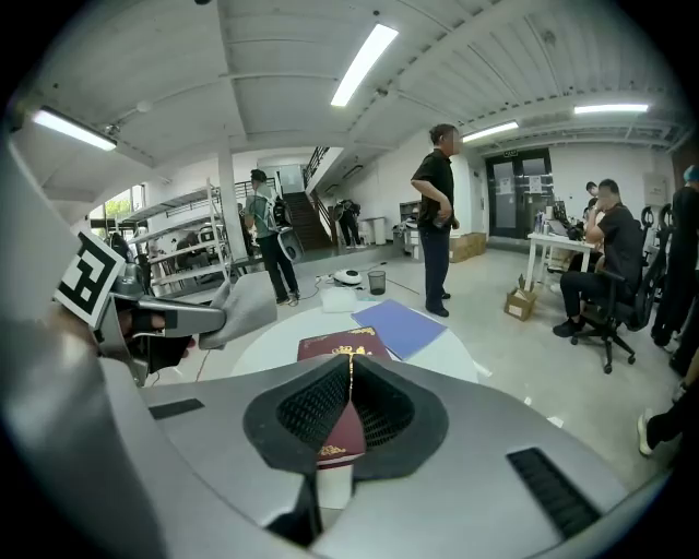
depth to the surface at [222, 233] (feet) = 8
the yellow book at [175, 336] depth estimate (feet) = Not visible.
